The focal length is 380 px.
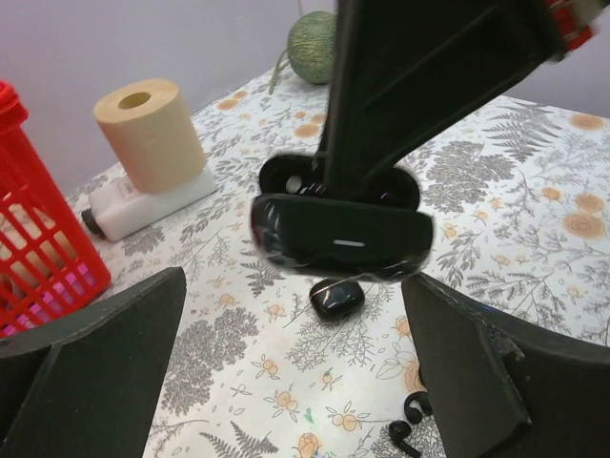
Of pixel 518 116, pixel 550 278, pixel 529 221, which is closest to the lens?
pixel 550 278

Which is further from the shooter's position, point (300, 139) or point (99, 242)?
point (300, 139)

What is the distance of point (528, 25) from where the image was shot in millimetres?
110

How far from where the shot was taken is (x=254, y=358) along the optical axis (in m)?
0.364

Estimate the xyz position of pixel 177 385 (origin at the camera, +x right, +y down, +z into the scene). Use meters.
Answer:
(-0.115, 0.146, 0.357)

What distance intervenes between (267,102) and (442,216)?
419 millimetres

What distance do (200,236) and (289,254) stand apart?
15.23 inches

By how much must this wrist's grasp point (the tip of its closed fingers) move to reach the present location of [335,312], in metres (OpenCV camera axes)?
(0.039, 0.060, 0.215)

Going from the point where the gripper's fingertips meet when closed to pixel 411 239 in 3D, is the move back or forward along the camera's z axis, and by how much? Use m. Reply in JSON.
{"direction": "back", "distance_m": 0.020}

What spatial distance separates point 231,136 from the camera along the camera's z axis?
0.648 metres

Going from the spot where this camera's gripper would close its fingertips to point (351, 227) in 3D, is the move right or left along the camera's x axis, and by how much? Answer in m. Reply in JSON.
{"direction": "right", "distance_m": 0.020}

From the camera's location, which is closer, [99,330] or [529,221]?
[99,330]

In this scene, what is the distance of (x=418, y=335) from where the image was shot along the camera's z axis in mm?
132

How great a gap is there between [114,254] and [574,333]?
521 mm

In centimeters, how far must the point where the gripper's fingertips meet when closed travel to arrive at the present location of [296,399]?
22.4

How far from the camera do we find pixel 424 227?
13.1 cm

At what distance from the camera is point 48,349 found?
7.1 centimetres

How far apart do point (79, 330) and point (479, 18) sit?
0.139 meters

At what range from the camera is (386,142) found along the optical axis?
13.9cm

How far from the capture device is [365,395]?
12.80 inches

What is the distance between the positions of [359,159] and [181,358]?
12.37 inches

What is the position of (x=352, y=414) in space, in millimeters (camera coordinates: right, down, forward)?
(47, 155, 316)

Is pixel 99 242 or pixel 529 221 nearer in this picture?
pixel 529 221

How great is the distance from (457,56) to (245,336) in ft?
1.068

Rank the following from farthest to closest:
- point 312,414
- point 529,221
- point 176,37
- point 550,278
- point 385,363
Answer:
1. point 176,37
2. point 529,221
3. point 550,278
4. point 385,363
5. point 312,414

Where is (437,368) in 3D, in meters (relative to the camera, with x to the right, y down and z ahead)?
(0.043, 0.042, 0.114)

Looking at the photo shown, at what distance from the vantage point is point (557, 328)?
0.338m
